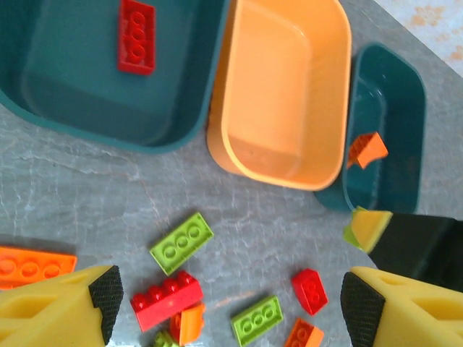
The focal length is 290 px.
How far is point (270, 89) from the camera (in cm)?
37.0
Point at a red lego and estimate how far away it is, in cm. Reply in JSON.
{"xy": [137, 45], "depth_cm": 26.9}
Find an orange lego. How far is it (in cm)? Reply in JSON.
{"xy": [368, 148], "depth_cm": 41.0}
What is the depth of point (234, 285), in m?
0.333
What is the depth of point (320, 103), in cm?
37.6
